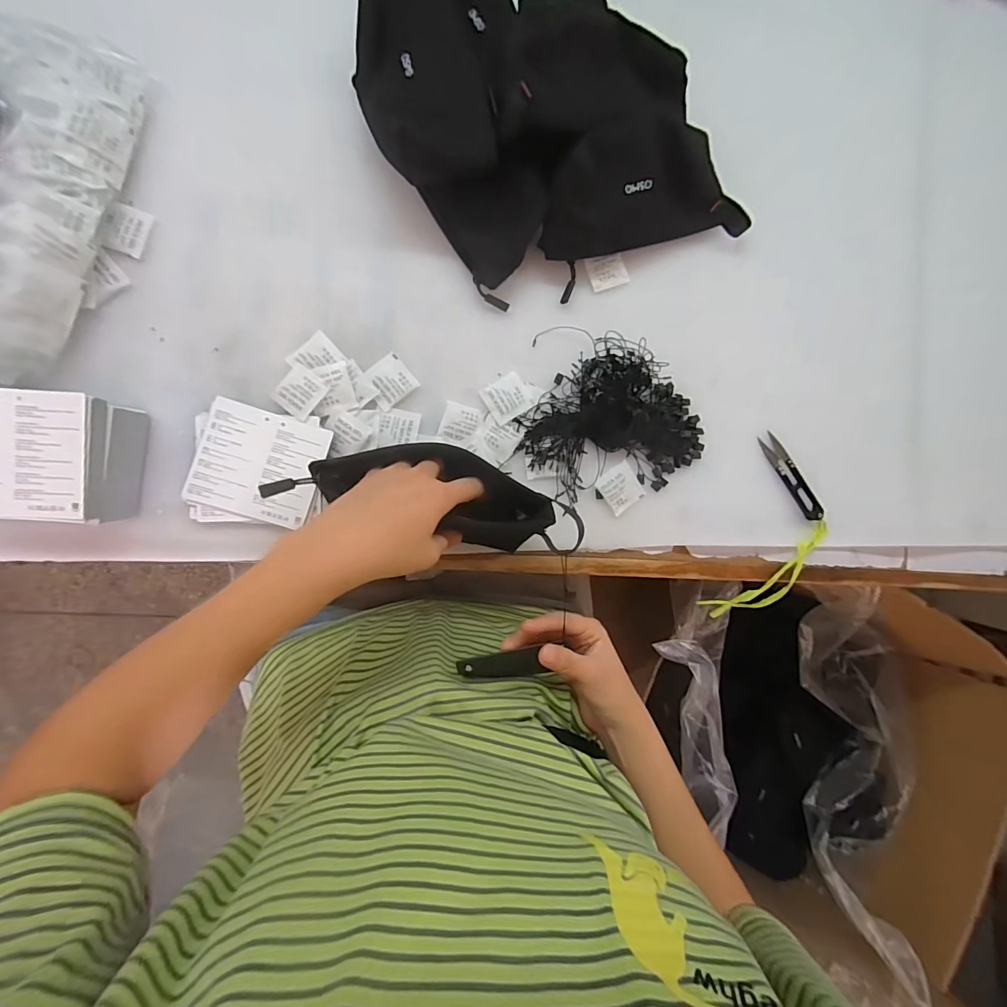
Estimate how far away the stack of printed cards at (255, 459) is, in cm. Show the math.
Edges: (194, 454), (316, 491)
Real size ≈ 11.0 cm
Size in pixels = sqrt((316 - 194)^2 + (491 - 454)^2) = 127 px
Focal length ≈ 450 px
Depth = focal length * real size / size in pixels = 450 * 11.0 / 127 = 39.0 cm
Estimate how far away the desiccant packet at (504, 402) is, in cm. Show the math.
Edges: (488, 413), (533, 387)
Real size ≈ 4.9 cm
Size in pixels = sqrt((533 - 488)^2 + (413 - 387)^2) = 52 px
Depth = focal length * real size / size in pixels = 450 * 4.9 / 52 = 42.4 cm
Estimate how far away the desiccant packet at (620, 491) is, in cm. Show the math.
Edges: (602, 499), (635, 473)
Real size ≈ 4.2 cm
Size in pixels = sqrt((635 - 602)^2 + (499 - 473)^2) = 42 px
Depth = focal length * real size / size in pixels = 450 * 4.2 / 42 = 45.0 cm
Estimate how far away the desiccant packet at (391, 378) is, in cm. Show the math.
Edges: (376, 404), (413, 375)
Real size ≈ 4.3 cm
Size in pixels = sqrt((413 - 376)^2 + (404 - 375)^2) = 47 px
Depth = focal length * real size / size in pixels = 450 * 4.3 / 47 = 41.2 cm
